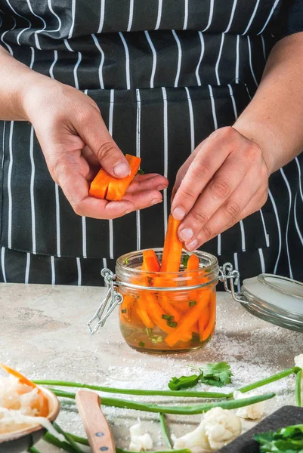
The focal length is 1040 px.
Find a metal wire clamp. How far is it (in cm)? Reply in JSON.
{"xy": [106, 303], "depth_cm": 101.7}
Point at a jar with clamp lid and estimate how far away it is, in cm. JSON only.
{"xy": [162, 303], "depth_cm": 99.0}
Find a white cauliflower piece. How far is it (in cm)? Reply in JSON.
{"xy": [212, 431], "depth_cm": 82.0}
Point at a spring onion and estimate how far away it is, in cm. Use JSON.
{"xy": [171, 409], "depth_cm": 87.2}
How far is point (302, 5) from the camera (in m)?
1.222
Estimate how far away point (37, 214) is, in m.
1.229
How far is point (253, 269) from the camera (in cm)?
126.0
